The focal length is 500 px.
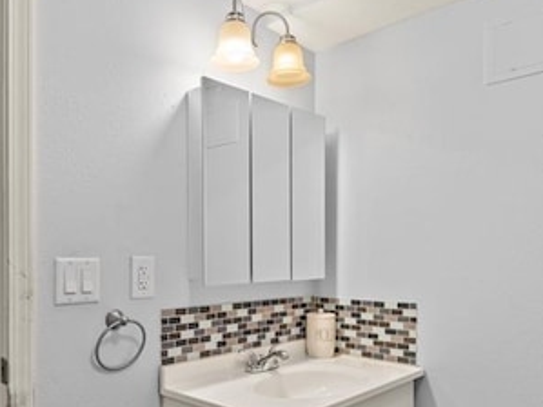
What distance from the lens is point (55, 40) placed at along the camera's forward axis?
4.46ft

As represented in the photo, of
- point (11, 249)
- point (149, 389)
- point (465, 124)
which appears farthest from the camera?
point (465, 124)

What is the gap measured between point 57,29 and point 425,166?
4.20 ft

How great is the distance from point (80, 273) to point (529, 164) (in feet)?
4.61

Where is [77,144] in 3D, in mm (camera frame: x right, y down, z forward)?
(-533, -157, 1376)

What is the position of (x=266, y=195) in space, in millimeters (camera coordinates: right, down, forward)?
(-23, -23, 1825)

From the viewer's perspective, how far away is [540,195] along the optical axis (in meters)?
1.62

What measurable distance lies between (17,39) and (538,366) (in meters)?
1.77

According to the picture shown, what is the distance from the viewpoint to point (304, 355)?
6.73 feet

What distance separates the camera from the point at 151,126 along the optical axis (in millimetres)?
1564

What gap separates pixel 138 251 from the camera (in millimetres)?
1493

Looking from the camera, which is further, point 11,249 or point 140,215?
point 140,215

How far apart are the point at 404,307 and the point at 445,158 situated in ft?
1.84

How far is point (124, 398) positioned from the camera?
55.8 inches

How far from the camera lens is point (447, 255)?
1789mm

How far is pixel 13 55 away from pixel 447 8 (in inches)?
56.2

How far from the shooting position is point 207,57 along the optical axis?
176 cm

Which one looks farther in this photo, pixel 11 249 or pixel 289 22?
pixel 289 22

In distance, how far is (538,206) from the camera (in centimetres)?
162

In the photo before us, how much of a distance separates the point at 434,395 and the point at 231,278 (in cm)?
84

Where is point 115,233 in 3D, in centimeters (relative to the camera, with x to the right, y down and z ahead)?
(-45, 9, 144)

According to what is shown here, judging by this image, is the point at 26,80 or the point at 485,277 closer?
the point at 26,80

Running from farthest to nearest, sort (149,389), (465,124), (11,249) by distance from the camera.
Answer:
(465,124) → (149,389) → (11,249)
